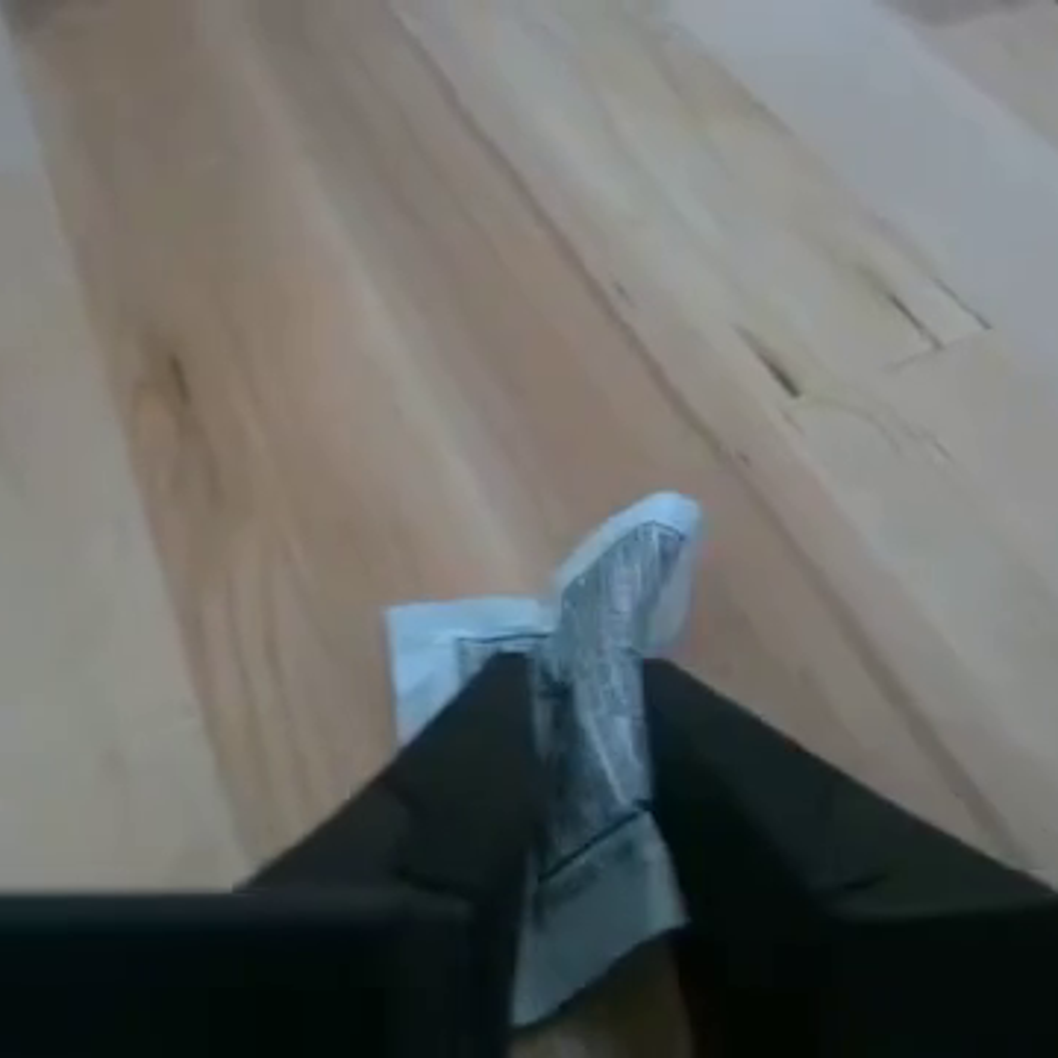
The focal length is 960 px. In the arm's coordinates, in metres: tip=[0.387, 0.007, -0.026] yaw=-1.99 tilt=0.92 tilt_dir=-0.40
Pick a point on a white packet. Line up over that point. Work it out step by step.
White packet: pixel (562, 692)
Spot straight below the gripper: (585, 693)
Gap right in the image ~ -0.003 m
Gap up in the image ~ -0.005 m
Image right, in the arm's axes = (cos(yaw), sin(yaw)) = (cos(-1.99), sin(-1.99)) = (-0.407, -0.913)
Image up, in the arm's axes = (-sin(yaw), cos(yaw)) = (0.913, -0.407)
Move = gap right * image right + gap up * image up = -0.003 * (-0.407, -0.913) + (-0.005) * (0.913, -0.407) = (-0.003, 0.005) m
Goal = tip + move = (0.387, 0.007) + (-0.003, 0.005) = (0.384, 0.012) m
Distance to move = sqrt((-0.003)**2 + 0.005**2) = 0.006 m
Lined up before the move (within 0.02 m)? 0.006 < 0.02, so yes
